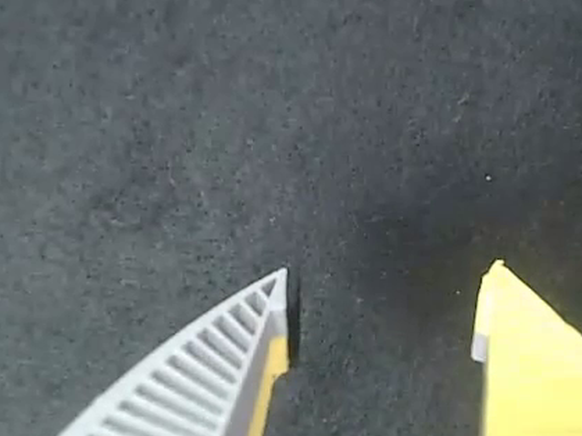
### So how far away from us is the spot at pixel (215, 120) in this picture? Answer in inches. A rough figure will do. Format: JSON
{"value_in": 6}

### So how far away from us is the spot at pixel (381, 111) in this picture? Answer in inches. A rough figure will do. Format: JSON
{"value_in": 5}

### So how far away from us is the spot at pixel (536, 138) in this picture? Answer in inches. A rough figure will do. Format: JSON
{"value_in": 5}

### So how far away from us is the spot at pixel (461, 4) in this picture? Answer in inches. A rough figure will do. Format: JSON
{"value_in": 5}

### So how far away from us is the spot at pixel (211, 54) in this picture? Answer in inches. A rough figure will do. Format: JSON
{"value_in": 6}

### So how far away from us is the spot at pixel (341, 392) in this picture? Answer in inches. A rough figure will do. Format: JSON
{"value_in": 6}

